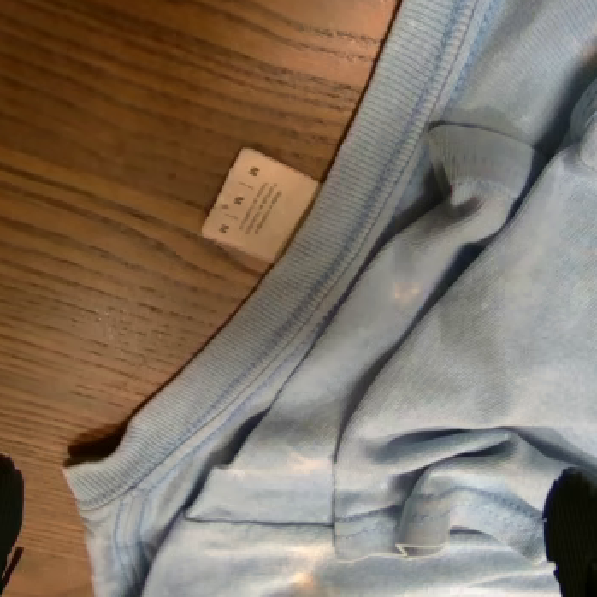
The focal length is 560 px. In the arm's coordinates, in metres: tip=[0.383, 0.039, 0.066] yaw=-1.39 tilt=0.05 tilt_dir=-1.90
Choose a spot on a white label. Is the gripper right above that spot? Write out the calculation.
White label: at (269, 192)
Where the gripper would land: (274, 292)
Error right in the image ≈ -0.001 m
Error up in the image ≈ 0.029 m
Image right, in the arm's axes = (cos(yaw), sin(yaw)) = (cos(-1.39), sin(-1.39)) = (0.180, -0.984)
Image up, in the arm's axes = (-sin(yaw), cos(yaw)) = (0.984, 0.180)
Move = error right × image right + error up × image up = -0.001 × (0.180, -0.984) + 0.029 × (0.984, 0.180) = (0.028, 0.006) m
Target = tip + move = (0.383, 0.039) + (0.028, 0.006) = (0.411, 0.045) m
Length of the move = √(0.028² + 0.006²) = 0.029 m
Lined up (within 0.02 m)? 0.029 ≥ 0.02, so no
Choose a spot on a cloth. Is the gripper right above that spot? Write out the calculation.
Cloth: at (537, 307)
Where the gripper would land: (274, 292)
Error right in the image ≈ 0.069 m
Error up in the image ≈ 0.003 m
Image right, in the arm's axes = (cos(yaw), sin(yaw)) = (cos(-1.39), sin(-1.39)) = (0.180, -0.984)
Image up, in the arm's axes = (-sin(yaw), cos(yaw)) = (0.984, 0.180)
Move = error right × image right + error up × image up = 0.069 × (0.180, -0.984) + 0.003 × (0.984, 0.180) = (0.015, -0.067) m
Target = tip + move = (0.383, 0.039) + (0.015, -0.067) = (0.398, -0.028) m
Length of the move = √(0.015² + (-0.067)²) = 0.069 m
Lined up (within 0.02 m)? 0.069 ≥ 0.02, so no
